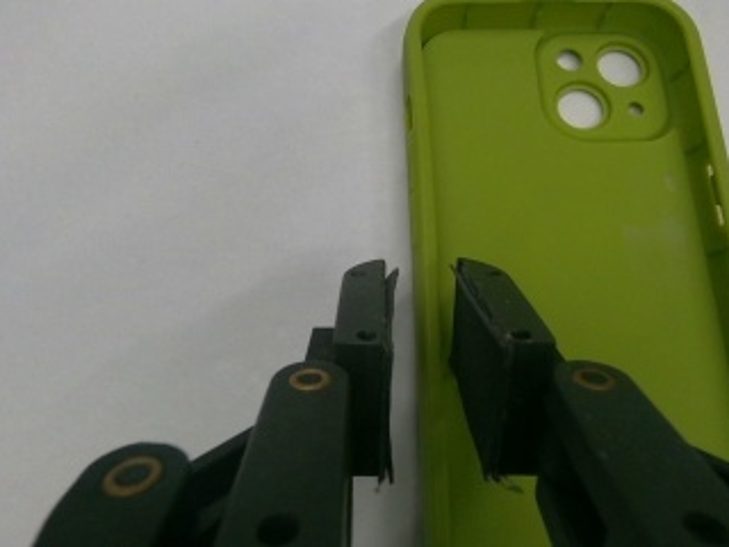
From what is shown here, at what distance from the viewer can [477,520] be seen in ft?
0.302

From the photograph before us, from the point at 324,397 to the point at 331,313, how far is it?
0.053 meters

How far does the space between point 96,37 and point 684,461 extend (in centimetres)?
16.3

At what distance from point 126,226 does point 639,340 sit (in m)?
0.128

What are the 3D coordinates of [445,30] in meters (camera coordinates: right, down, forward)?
(0.023, -0.068, 0.138)

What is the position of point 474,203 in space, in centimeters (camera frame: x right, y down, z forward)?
(2.8, -1.8, 12.5)

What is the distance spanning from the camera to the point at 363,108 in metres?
0.132

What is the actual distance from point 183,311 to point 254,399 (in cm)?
2.7

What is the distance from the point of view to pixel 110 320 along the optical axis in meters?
0.117

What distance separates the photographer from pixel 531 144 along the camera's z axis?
0.425ft

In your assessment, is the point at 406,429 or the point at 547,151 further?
the point at 547,151

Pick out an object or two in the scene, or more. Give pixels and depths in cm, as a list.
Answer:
- case (591, 263): 12.1 cm

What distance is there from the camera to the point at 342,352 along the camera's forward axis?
0.239ft

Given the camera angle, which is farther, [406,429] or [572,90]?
[572,90]

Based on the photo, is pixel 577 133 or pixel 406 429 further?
pixel 577 133

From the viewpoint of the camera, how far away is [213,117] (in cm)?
13.1

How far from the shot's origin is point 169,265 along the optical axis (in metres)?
0.120

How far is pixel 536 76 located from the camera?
135 millimetres
